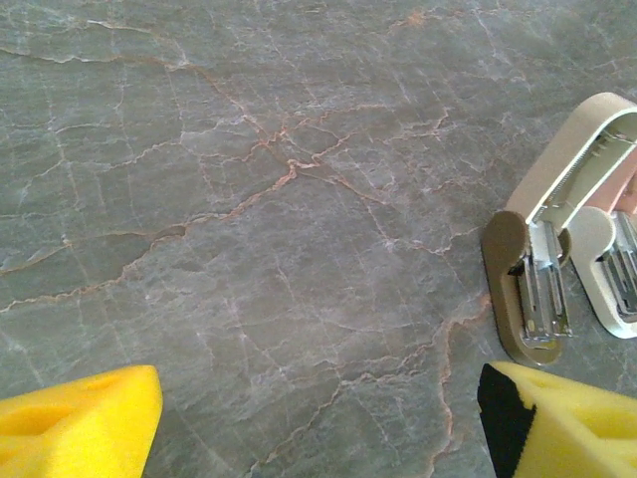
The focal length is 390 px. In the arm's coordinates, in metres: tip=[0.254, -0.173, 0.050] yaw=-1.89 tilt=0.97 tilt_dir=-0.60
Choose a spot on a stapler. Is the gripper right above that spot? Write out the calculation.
Stapler: at (528, 244)
Spot straight below the gripper: (272, 398)
Error right in the image ≈ 0.102 m
Error up in the image ≈ 0.062 m
Image right, in the arm's axes = (cos(yaw), sin(yaw)) = (cos(-1.89), sin(-1.89)) = (-0.314, -0.949)
Image up, in the arm's axes = (-sin(yaw), cos(yaw)) = (0.949, -0.314)
Move = error right * image right + error up * image up = 0.102 * (-0.314, -0.949) + 0.062 * (0.949, -0.314) = (0.027, -0.116) m
Goal = tip + move = (0.254, -0.173) + (0.027, -0.116) = (0.281, -0.289) m
Distance to move = sqrt(0.027^2 + (-0.116)^2) = 0.119 m
Lined up (within 0.02 m)? 0.119 >= 0.02, so no
